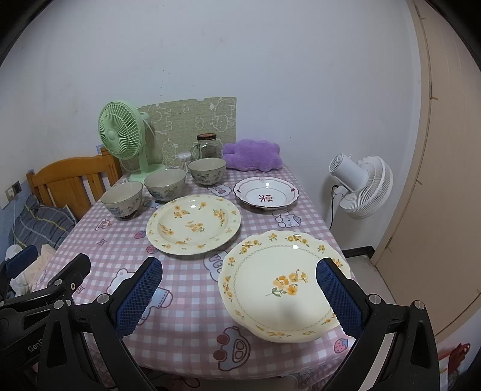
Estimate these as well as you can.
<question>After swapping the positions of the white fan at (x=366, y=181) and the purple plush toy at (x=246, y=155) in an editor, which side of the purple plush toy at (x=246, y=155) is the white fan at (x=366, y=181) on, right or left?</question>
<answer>left</answer>
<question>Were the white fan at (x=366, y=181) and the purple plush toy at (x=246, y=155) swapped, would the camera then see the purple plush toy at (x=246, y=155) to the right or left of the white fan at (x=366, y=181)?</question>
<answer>right</answer>
